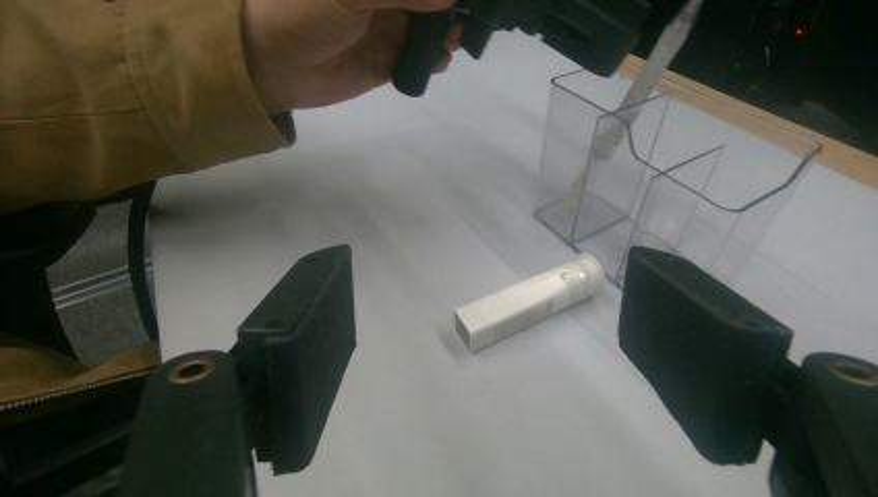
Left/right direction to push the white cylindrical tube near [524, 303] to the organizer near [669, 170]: right.
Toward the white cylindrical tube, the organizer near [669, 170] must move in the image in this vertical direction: down.
